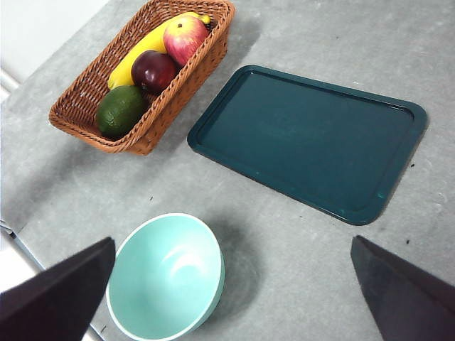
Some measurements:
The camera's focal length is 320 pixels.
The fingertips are 216mm off the tabletop.
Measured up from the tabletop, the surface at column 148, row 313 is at 26mm.
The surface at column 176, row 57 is 48mm above the tabletop.
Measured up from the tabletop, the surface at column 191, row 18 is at 69mm.
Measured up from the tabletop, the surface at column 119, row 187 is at 0mm.
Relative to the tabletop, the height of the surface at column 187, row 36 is 65mm.
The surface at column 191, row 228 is 43mm above the tabletop.
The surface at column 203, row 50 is 62mm above the tabletop.
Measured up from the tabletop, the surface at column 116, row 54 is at 48mm.
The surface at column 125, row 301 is 41mm above the tabletop.
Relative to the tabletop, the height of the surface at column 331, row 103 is 0mm.
